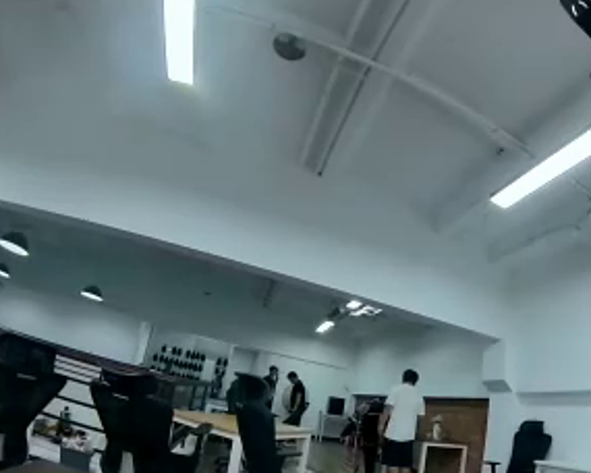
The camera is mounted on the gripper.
### Tell me the distance from the viewpoint to the surface at (185, 279). Give it in m.
4.50

### Tell me the distance from the viewpoint to the surface at (254, 177). Give it in m.
3.18

### Tell me the distance from the viewpoint to the surface at (316, 310). Give it in m.
4.67

### Tell me the distance from the viewpoint to the surface at (448, 181). Give it in m.
2.99

